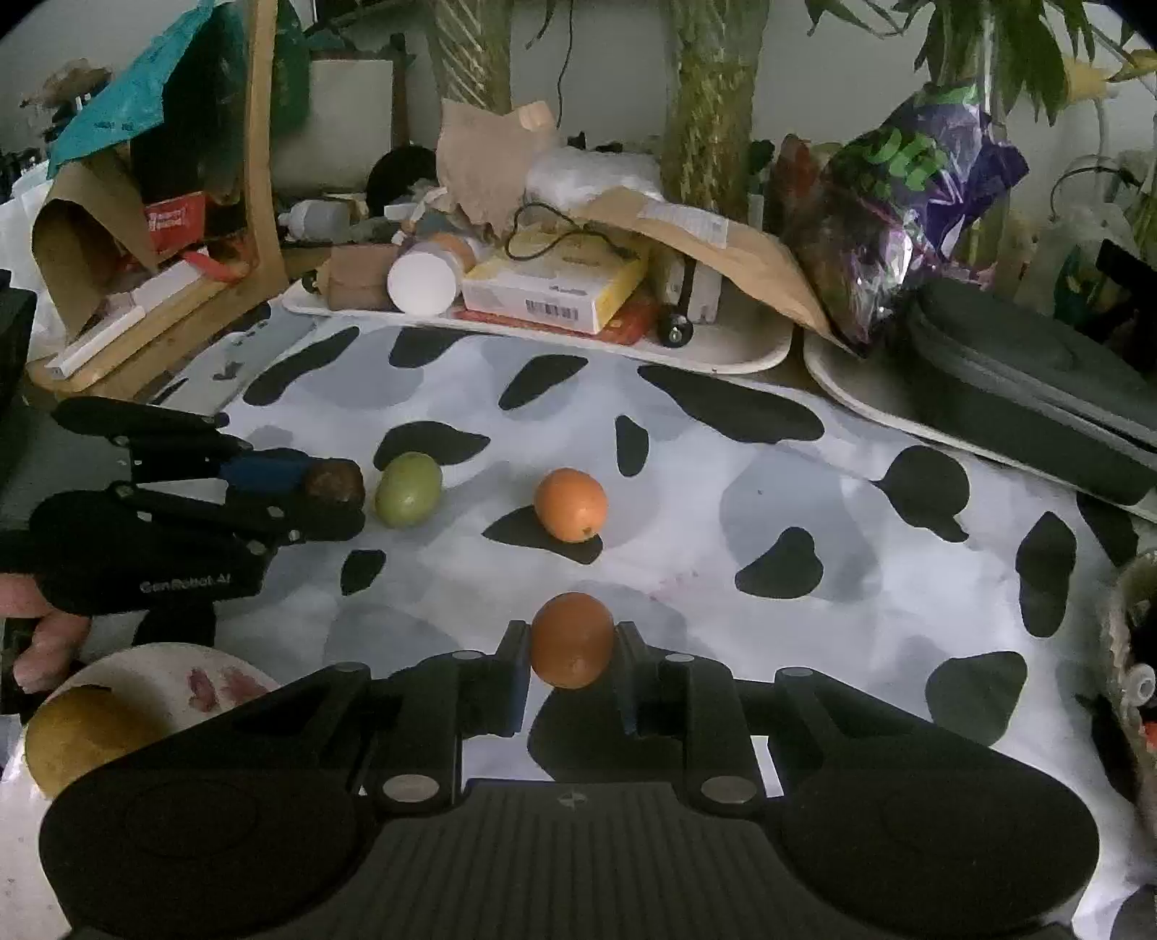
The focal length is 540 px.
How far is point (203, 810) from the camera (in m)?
0.043
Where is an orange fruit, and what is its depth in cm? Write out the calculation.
Location: (570, 639)
Endpoints: (571, 690), (575, 592)
Size in the image = sqrt((575 - 571)^2 + (690 - 592)^2) = 98 px
True size: about 2.6 cm
Distance = focal length * true size / size in the image = 540 * 2.6 / 98 = 14.3 cm
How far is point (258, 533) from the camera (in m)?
0.168
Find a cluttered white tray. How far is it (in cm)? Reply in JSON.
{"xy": [723, 353], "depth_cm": 33.6}
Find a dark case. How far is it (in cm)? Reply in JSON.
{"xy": [1027, 390], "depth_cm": 21.2}
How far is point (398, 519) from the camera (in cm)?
23.5
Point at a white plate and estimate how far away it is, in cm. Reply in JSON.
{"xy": [144, 675], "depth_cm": 15.8}
